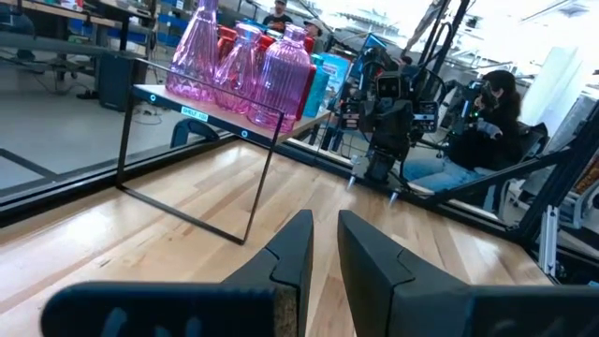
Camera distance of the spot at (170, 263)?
32.9 centimetres
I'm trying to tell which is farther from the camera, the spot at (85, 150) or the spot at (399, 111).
the spot at (85, 150)
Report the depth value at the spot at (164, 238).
36.2 centimetres
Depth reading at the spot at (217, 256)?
36.2 centimetres
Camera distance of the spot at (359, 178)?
75.6 centimetres
